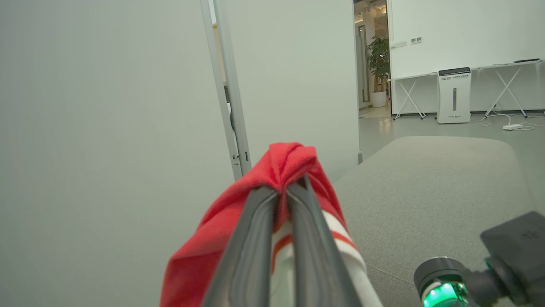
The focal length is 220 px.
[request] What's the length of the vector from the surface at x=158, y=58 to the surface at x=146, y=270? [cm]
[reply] 57.0 cm.
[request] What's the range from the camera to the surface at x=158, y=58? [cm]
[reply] 55.9 cm.
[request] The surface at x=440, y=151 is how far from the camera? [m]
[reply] 0.847 m.
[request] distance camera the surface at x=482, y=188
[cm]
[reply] 56.3 cm.
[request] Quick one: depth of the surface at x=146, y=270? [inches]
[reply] 22.9 in.
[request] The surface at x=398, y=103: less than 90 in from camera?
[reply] No.
